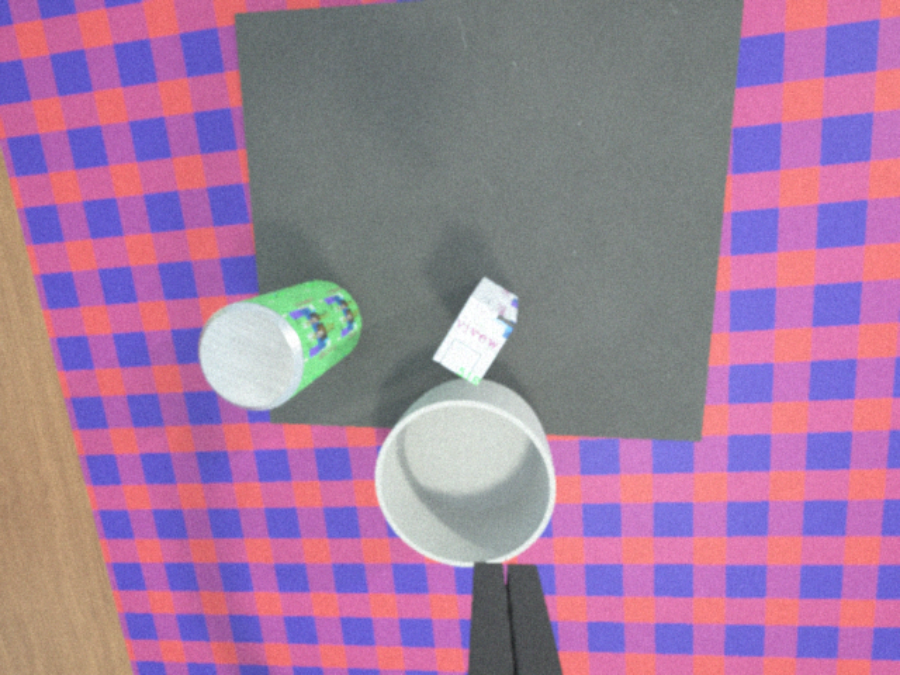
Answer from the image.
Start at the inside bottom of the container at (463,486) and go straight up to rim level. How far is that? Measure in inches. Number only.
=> 2.5
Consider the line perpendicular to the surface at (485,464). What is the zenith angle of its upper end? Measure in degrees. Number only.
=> 0
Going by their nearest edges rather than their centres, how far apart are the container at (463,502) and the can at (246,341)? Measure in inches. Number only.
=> 2.5
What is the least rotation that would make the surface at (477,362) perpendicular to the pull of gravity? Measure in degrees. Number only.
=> 0
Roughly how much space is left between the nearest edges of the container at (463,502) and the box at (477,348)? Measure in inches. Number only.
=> 1.0
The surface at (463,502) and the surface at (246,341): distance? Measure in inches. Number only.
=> 9.1
